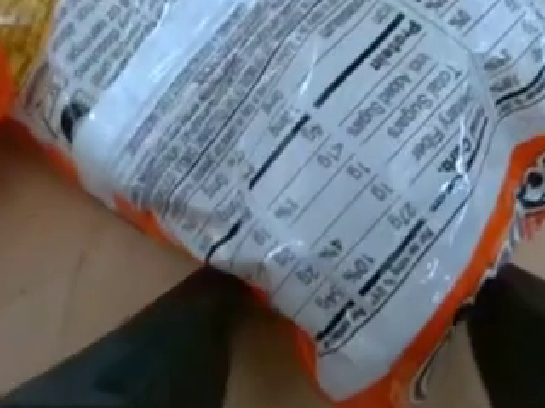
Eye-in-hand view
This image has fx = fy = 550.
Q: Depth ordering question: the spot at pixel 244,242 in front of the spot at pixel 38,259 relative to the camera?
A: Yes.
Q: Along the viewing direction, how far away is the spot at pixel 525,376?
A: Around 8.1 cm.
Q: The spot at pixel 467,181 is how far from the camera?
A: Around 7.9 cm.
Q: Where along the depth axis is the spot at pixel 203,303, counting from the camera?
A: Around 8.2 cm.
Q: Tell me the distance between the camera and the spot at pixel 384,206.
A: Around 7.7 cm.
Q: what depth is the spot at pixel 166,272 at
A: Around 10.5 cm.
